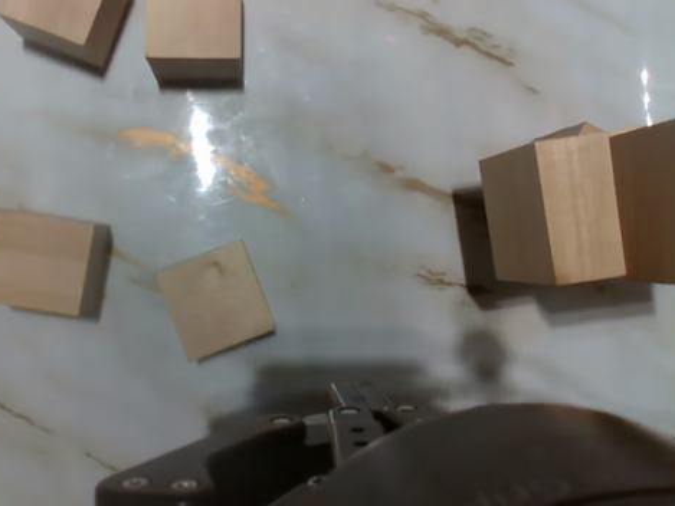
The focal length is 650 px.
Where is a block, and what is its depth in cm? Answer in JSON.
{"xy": [209, 285], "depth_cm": 33.1}
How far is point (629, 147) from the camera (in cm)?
25.6
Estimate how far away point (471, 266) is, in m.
0.382
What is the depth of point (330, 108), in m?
0.381
